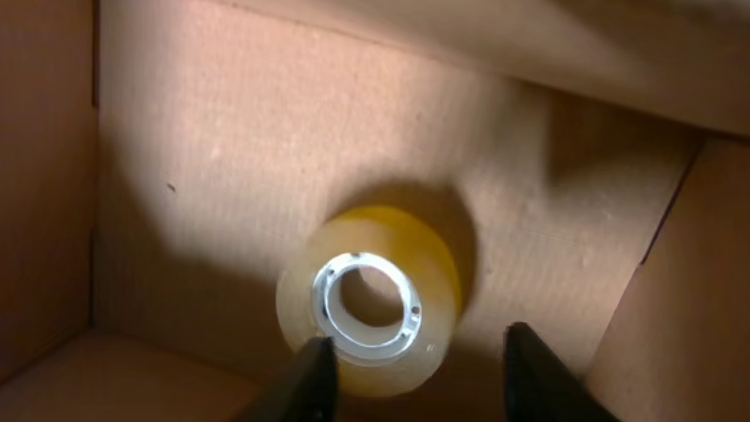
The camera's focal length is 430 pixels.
<question>How far is the yellow tape roll at (377, 238) from the end effector fingertips?</question>
<answer>Roughly 4.2 cm</answer>
